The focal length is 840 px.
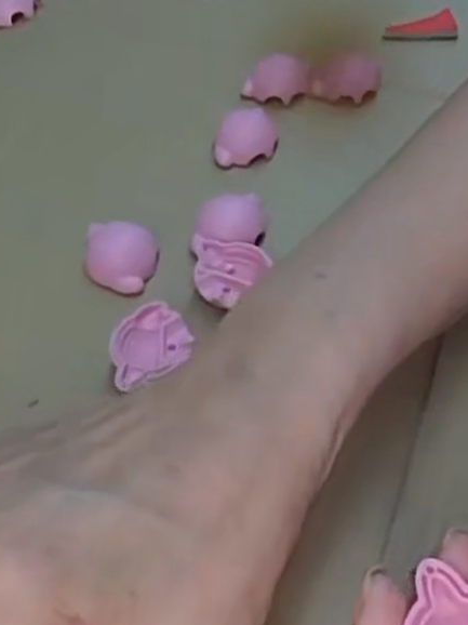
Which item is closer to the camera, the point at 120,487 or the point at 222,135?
the point at 120,487

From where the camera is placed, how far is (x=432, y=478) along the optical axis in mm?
280

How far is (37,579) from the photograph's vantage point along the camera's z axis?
181 mm

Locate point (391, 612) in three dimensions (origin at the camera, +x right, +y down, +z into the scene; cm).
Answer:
(3.4, 6.3, 18.3)

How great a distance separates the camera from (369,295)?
0.231 meters

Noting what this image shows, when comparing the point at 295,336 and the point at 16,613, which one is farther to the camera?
the point at 295,336

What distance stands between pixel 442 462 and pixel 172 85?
21.8cm

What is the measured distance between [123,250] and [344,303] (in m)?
0.126

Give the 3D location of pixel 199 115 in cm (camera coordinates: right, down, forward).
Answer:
(-1.6, -9.0, 38.0)

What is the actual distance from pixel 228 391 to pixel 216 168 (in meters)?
0.169

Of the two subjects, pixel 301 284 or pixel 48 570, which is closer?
pixel 48 570

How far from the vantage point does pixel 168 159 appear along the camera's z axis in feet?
1.214

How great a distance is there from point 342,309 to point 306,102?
0.610 feet

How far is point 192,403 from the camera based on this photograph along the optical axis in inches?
8.51

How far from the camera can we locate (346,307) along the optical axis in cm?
22.7

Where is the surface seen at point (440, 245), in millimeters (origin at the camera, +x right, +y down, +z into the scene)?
(61, -20, 244)

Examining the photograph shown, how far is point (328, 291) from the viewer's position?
229mm

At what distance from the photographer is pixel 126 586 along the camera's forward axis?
192 mm

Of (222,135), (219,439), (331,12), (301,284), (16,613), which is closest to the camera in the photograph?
(16,613)

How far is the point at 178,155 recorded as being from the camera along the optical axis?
369 millimetres

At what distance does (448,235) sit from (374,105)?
0.157 meters

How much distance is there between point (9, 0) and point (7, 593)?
0.324m

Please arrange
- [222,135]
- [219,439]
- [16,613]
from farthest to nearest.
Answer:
[222,135]
[219,439]
[16,613]
